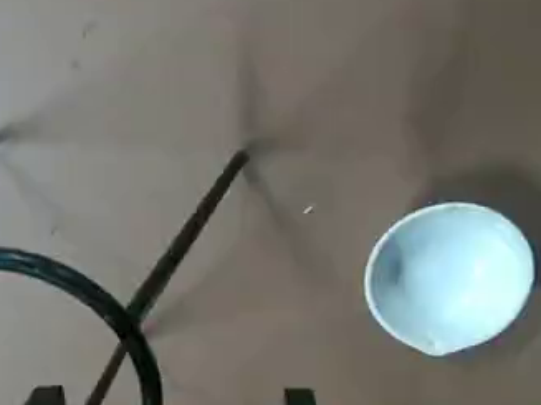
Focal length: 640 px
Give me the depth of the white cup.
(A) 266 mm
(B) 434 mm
(A) 266 mm
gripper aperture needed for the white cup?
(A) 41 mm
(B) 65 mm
(B) 65 mm
